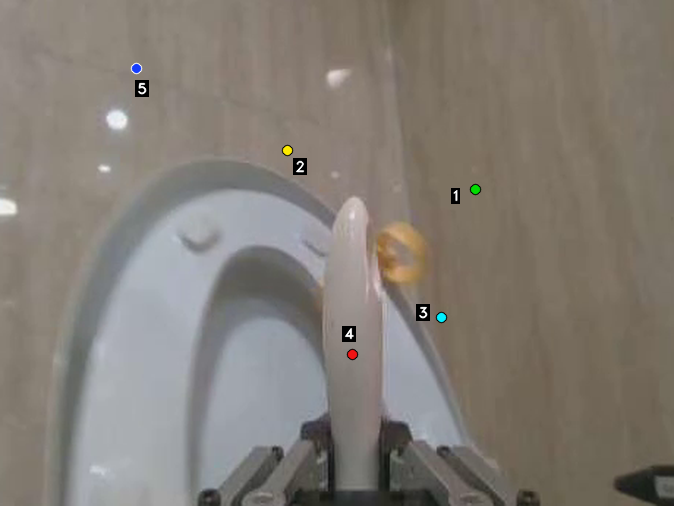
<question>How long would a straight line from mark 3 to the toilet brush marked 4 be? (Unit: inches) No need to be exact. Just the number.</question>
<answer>31</answer>
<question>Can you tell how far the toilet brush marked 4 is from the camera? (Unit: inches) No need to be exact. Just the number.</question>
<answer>7</answer>
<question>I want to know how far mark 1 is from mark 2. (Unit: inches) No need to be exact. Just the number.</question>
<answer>14</answer>
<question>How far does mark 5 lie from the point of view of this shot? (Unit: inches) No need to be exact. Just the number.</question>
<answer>31</answer>
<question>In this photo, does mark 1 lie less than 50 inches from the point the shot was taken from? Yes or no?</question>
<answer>Yes.</answer>
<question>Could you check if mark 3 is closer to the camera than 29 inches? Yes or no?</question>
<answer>No.</answer>
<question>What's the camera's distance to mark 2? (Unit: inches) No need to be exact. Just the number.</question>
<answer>36</answer>
